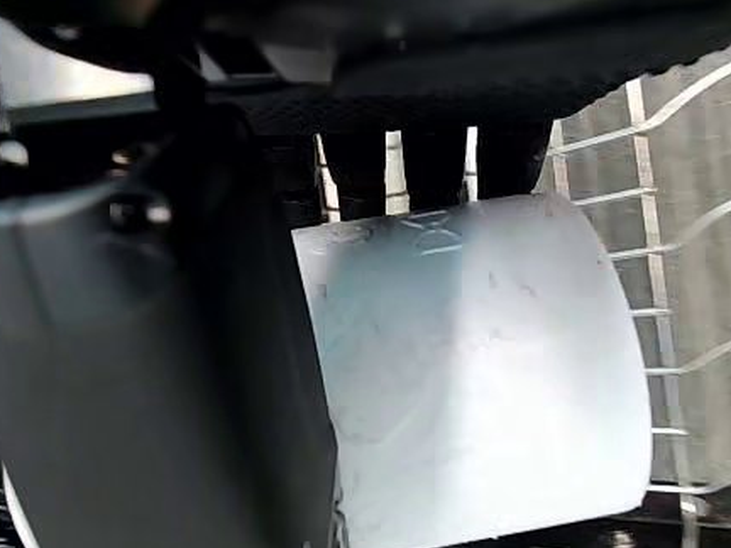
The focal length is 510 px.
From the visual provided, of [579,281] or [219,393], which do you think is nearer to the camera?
[219,393]

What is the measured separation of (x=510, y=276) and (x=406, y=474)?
0.120 feet

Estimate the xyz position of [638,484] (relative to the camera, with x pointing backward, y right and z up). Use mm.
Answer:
(-80, 44, -34)

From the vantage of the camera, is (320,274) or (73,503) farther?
(320,274)

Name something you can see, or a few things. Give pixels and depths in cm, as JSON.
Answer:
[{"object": "cup", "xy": [491, 357], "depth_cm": 8.3}]

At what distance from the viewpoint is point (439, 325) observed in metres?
0.084

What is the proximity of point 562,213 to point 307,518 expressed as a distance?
65 millimetres

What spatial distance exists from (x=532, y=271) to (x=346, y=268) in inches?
1.26

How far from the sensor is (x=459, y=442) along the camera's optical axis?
3.19 inches

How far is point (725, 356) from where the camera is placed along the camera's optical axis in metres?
0.184

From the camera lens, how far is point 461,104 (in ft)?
0.273

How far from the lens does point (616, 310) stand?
3.26 inches

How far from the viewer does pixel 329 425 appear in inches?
2.93

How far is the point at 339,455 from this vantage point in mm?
79

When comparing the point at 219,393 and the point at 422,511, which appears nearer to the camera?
the point at 219,393

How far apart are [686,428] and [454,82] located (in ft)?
0.608

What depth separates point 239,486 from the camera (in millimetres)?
53

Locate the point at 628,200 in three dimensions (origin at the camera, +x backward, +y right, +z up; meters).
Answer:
(-0.197, 0.104, 0.029)
